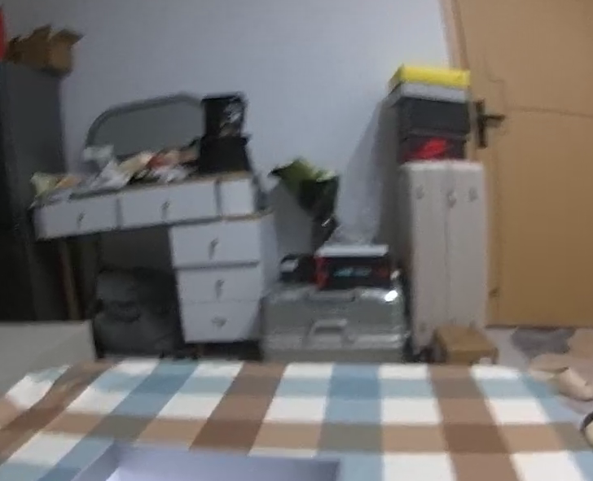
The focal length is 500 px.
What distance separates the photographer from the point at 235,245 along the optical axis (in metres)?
1.88

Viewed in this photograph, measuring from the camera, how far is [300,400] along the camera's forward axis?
1.874 feet

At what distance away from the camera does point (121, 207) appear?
74.49 inches

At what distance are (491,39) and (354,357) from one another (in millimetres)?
1622

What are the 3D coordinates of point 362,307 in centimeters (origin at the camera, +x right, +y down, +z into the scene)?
(21.0, 20.8, 158.9)

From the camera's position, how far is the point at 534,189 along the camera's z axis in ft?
7.13

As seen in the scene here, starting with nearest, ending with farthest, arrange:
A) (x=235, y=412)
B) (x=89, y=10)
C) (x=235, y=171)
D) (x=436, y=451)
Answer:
(x=436, y=451), (x=235, y=412), (x=235, y=171), (x=89, y=10)

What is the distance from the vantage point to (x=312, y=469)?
327mm

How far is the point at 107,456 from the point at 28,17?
2.79 m

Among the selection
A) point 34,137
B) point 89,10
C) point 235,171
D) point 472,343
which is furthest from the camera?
point 89,10

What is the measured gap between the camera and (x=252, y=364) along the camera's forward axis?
699mm

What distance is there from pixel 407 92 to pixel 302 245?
0.83 metres

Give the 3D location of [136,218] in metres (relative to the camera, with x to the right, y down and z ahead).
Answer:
(-0.612, -0.099, 1.887)

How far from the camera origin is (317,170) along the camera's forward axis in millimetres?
2074

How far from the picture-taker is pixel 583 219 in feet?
7.05

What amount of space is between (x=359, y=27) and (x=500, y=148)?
824 millimetres

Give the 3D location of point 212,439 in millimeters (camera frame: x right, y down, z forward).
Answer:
(-85, 203, 482)

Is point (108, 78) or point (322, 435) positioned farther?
point (108, 78)

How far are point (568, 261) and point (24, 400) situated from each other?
2.33 m

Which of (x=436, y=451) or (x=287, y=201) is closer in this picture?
(x=436, y=451)

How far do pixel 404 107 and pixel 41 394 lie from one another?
5.423 feet

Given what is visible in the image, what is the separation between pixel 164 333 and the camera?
2049 mm
